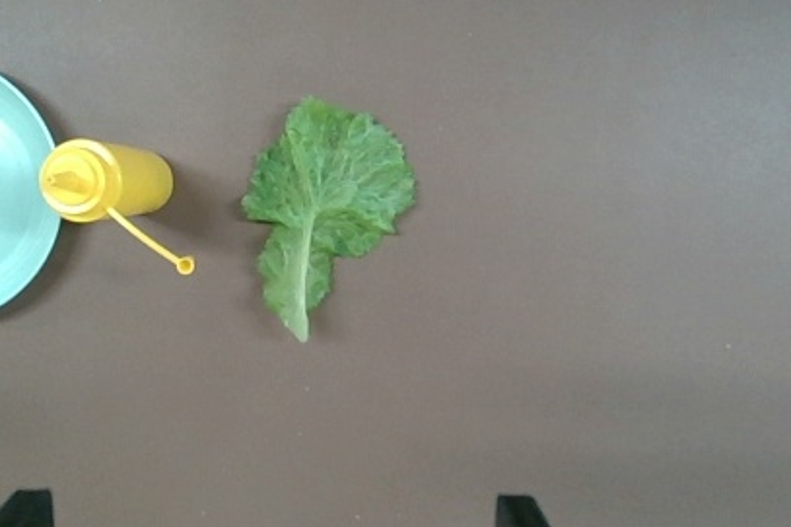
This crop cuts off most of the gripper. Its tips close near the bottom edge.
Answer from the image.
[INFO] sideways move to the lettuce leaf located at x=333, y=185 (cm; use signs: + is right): 1.6
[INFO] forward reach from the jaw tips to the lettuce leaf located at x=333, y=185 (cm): 39.6
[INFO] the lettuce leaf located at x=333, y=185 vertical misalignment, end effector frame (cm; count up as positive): 5.3
